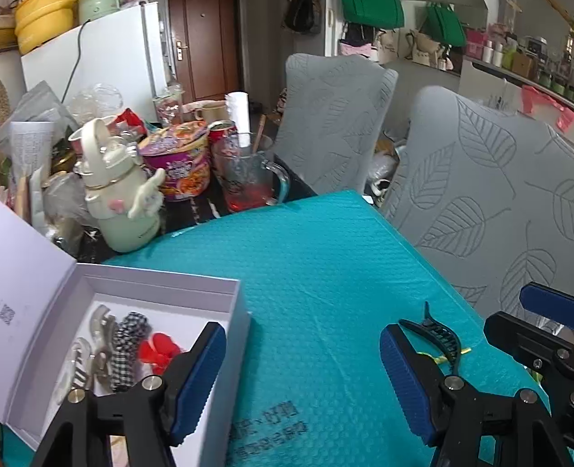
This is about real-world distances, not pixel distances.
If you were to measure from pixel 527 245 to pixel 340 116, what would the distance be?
1.781 feet

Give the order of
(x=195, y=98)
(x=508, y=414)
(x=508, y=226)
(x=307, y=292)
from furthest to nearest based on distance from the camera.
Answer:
(x=195, y=98)
(x=508, y=226)
(x=307, y=292)
(x=508, y=414)

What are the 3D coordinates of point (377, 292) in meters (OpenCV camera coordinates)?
(0.102, 0.065, 0.296)

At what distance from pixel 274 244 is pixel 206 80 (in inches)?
148.03

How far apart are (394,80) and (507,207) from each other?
1.220ft

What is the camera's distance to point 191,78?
10.400 feet

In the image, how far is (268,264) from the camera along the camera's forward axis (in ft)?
1.090

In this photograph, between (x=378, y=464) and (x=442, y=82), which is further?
(x=442, y=82)

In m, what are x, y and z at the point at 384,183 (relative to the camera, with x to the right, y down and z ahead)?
(0.588, -0.311, 1.602)

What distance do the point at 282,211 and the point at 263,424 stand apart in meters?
0.273

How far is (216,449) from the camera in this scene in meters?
0.160

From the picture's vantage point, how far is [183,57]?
293.3 centimetres

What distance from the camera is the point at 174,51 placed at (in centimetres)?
280.9

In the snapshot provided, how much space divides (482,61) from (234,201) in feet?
5.047

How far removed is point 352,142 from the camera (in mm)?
656

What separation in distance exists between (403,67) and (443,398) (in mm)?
2398

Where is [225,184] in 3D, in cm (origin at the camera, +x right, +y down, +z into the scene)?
(-8.8, -7.1, 38.7)

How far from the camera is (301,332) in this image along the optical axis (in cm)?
26.7

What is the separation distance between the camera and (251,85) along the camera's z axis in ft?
10.928

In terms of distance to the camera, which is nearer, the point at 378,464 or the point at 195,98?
the point at 378,464

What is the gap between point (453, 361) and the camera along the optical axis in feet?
0.699

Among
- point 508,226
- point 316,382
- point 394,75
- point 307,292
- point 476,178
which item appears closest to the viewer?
point 316,382

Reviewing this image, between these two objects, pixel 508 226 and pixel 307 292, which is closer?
pixel 307 292
